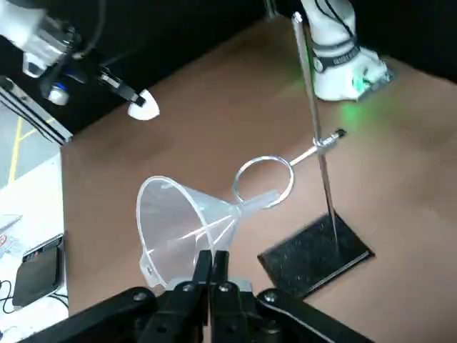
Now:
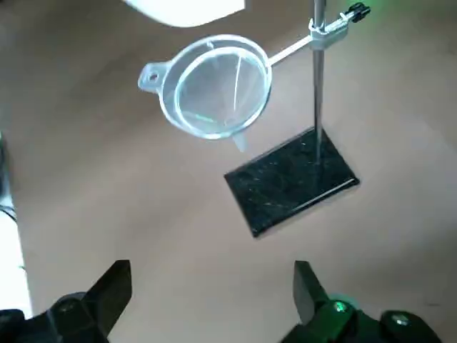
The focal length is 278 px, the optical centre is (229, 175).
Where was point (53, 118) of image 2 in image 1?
[110, 216]
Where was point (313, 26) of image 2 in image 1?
[315, 141]
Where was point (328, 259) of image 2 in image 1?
[358, 327]
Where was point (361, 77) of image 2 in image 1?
[361, 172]
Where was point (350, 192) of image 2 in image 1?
[367, 265]
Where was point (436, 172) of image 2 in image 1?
[438, 243]
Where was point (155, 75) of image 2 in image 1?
moved
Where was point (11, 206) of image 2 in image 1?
[66, 293]
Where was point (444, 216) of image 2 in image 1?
[456, 282]
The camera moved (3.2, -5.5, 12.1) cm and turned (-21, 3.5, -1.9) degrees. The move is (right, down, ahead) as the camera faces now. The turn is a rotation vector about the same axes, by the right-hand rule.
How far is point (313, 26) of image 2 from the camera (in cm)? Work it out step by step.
In image 1: (315, 141)
Lens distortion: small
With the camera's turn undone = (315, 141) rotated by (21, -3.5, 1.9) degrees = (309, 32)
Shift in y = 32 − 26 = 6 px, too small to triangulate
Depth by eye ≈ 20.4 cm
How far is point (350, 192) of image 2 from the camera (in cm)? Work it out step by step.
In image 1: (367, 265)
Lens distortion: small
With the camera's turn undone = (367, 265) rotated by (21, -3.5, 1.9) degrees = (339, 163)
Shift in y = 163 − 192 = -29 px
Pixels from centre = 163 − 175 = -12 px
Depth = (focal length × move down − pixels from centre × move ahead) / shift = (278 × (-5.5) − (-12) × 12.1) / (-29) = (-1529 − (-145.2)) / (-29) = -1383.8 / (-29) = 47.7 cm
